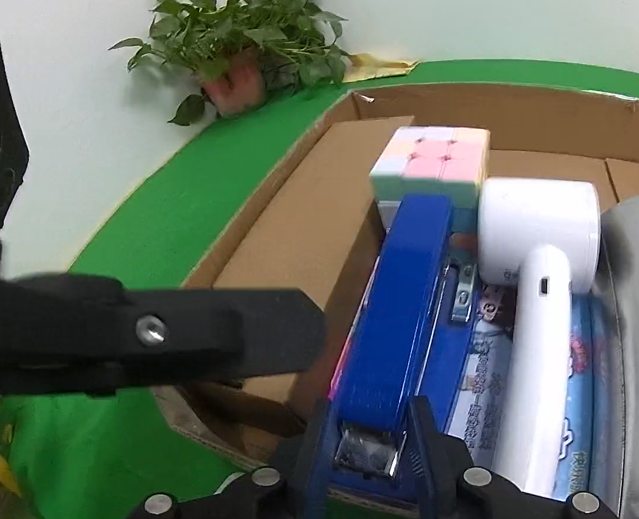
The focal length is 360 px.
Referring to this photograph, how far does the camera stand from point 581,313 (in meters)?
0.152

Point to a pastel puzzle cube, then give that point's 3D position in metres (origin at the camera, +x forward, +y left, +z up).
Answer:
[432,164], at (0.189, -0.061, 0.054)

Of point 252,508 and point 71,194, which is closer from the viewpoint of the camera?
point 252,508

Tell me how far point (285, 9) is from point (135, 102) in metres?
0.356

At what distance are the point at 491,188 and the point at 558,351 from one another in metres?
0.088

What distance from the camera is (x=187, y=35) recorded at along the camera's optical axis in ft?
1.892

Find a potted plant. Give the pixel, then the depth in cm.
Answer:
[241, 40], 62.8 cm

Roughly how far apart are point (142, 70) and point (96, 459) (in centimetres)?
74.0

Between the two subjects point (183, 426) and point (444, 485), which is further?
point (183, 426)

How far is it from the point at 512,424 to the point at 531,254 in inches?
3.23

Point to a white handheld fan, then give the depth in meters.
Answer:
(542, 270), 0.141 meters

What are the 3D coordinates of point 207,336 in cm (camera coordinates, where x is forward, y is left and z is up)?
(7.0, 2.3, -1.5)

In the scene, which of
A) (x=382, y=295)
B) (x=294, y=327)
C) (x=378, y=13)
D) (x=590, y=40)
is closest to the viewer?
(x=294, y=327)

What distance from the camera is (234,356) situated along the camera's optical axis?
7.6cm

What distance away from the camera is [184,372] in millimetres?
69

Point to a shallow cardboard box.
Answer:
(547, 102)

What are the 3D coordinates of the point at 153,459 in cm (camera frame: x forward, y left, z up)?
(21.0, 12.3, -13.5)

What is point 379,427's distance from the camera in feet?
0.367

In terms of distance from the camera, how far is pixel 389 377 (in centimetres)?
12.2

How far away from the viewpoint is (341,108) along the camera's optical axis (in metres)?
0.323

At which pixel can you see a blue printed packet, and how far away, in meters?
(580, 376), 0.133 meters

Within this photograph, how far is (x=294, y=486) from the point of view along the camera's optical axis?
7.0 centimetres

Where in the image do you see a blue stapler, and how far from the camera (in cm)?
[400,329], 13.5 cm
